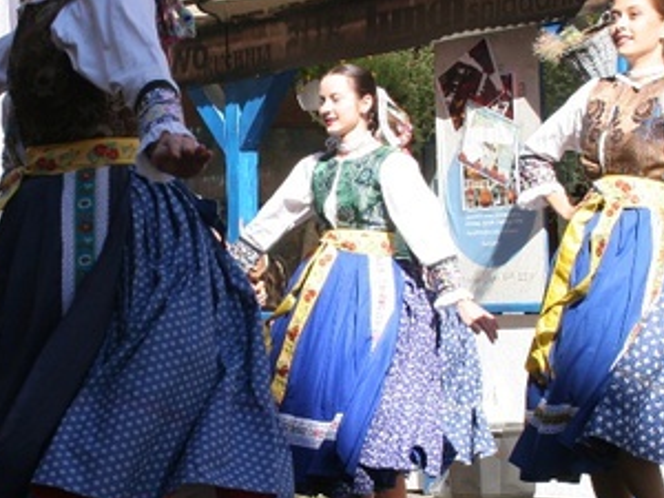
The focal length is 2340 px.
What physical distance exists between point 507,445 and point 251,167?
223 inches

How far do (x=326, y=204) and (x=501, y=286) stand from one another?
6354mm

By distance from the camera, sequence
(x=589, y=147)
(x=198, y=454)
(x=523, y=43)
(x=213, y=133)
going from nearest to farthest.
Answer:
(x=198, y=454) < (x=589, y=147) < (x=523, y=43) < (x=213, y=133)

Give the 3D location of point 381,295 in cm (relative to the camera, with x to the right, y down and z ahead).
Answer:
(18, 17, 868)

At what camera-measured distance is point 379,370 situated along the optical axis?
8.58 meters

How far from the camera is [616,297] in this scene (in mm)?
7505

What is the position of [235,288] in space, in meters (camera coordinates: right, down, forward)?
(-0.22, 0.09, 5.25)

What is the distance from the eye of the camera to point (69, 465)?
486 centimetres

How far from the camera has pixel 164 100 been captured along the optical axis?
4.96m

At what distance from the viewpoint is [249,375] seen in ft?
17.0

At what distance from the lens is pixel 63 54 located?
17.1 ft

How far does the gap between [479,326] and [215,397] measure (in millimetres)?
3089

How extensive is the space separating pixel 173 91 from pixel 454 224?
10467mm

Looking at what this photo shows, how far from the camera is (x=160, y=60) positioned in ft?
16.8

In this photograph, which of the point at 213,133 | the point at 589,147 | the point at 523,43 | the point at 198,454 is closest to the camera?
the point at 198,454

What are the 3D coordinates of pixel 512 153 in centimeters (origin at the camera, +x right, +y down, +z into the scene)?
(116, -61, 1510)

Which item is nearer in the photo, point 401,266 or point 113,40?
point 113,40

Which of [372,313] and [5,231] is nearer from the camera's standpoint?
[5,231]

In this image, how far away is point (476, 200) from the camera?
15332mm

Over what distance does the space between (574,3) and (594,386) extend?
6.46 meters

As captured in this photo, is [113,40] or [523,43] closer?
[113,40]

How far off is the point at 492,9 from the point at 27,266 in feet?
31.2

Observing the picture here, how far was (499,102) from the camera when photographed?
14.9 meters
